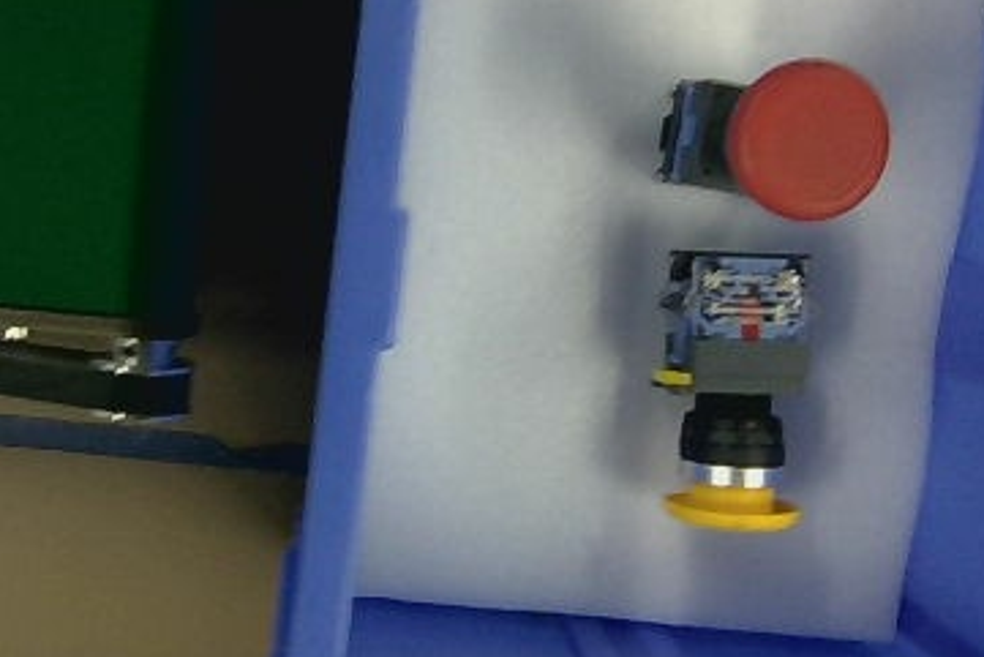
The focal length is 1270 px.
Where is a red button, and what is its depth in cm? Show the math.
Location: (810, 124)
Opposite edges: (726, 140), (887, 140)
Apparent size = 887 - 726 = 161 px
Physical size ≈ 3.7 cm
Depth = focal length * physical size / apparent size = 1270 * 3.7 / 161 = 29.2 cm
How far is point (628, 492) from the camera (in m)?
0.382
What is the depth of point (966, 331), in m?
0.370
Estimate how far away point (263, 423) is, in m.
0.408
